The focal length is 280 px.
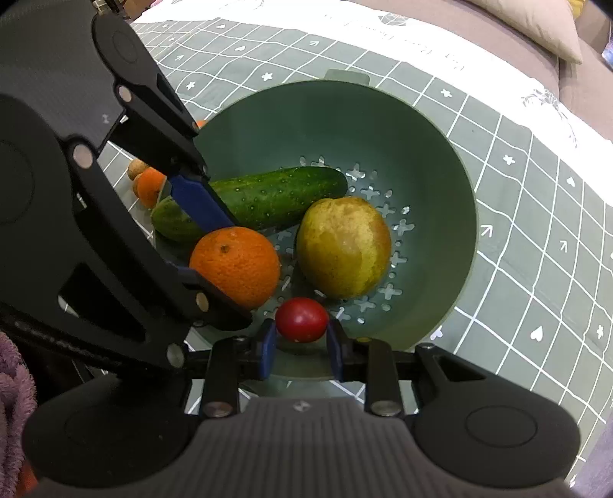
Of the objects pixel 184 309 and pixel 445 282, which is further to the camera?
pixel 445 282

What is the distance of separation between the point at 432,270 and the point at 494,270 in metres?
0.084

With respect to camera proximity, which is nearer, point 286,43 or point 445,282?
point 445,282

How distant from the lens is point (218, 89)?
0.979ft

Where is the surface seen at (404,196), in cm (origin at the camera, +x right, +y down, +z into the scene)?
(8.1, -4.9, 21.5)

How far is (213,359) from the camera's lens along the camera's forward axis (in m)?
0.084

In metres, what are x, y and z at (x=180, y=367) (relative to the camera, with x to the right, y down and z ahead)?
(-0.034, 0.031, 0.071)

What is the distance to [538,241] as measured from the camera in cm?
20.3

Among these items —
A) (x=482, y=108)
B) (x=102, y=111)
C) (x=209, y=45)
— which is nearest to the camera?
(x=102, y=111)

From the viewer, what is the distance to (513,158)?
230 mm

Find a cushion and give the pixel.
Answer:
(532,23)

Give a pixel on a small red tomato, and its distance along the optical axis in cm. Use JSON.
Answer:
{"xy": [301, 318], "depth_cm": 14.0}

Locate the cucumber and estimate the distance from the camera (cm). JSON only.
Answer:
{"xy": [276, 197], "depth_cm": 17.9}

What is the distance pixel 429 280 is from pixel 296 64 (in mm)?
298

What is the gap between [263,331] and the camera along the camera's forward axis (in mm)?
126

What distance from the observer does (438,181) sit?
17.3cm

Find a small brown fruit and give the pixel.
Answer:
[137, 167]

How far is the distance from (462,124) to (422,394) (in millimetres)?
288

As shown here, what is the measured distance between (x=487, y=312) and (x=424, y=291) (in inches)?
3.25

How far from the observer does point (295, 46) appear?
311mm

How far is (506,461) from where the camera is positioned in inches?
1.26
